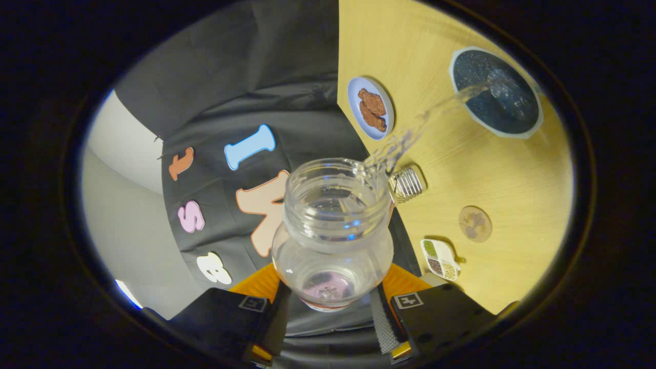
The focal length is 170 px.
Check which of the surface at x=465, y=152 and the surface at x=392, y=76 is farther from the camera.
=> The surface at x=392, y=76 lies farther out.
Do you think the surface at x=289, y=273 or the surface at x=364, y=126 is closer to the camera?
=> The surface at x=289, y=273 is nearer.
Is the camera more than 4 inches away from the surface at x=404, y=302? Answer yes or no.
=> no
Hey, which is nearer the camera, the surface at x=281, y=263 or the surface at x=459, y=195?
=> That would be the surface at x=281, y=263.
